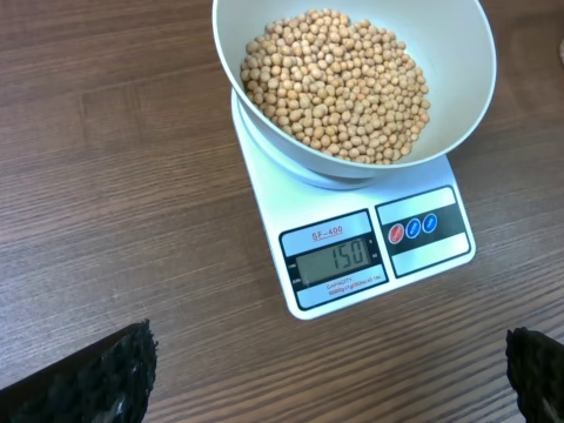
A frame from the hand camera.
(1) Mirror this picture across its horizontal midline: is the scale at column 367, row 235 now left or right of centre?
Solution: right
(2) If the robot was trying to centre the white bowl at column 442, row 27, did its aim overshoot to the right?
Solution: no
